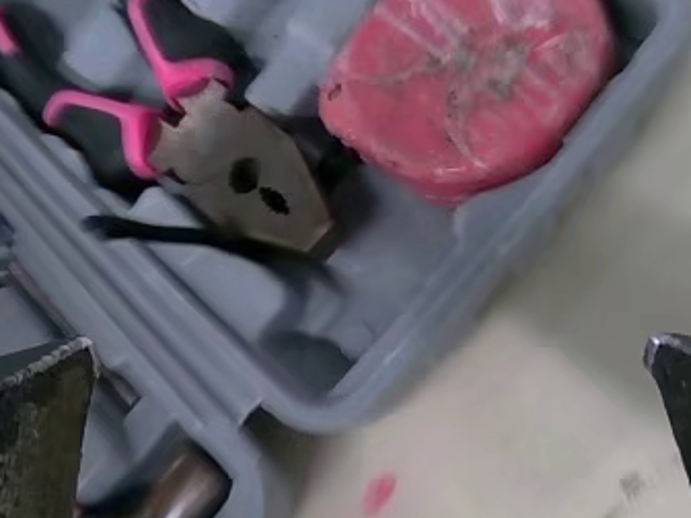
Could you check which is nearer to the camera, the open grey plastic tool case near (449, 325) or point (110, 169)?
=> That's the open grey plastic tool case near (449, 325).
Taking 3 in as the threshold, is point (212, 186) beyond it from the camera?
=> Yes.
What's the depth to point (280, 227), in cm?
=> Around 18.1 cm.
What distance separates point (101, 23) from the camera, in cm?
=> It's about 23.5 cm away.
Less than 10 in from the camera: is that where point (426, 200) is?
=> Yes.
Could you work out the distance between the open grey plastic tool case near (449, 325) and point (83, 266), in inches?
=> Just about 3.9 in.
